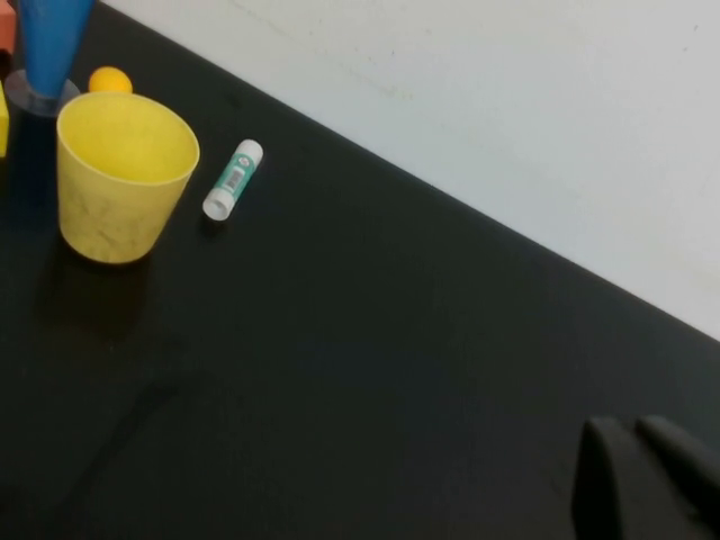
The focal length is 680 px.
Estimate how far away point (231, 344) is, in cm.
43.9
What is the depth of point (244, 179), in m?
0.534
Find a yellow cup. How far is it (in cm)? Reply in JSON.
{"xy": [128, 154], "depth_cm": 44.3}
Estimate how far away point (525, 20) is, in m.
0.561
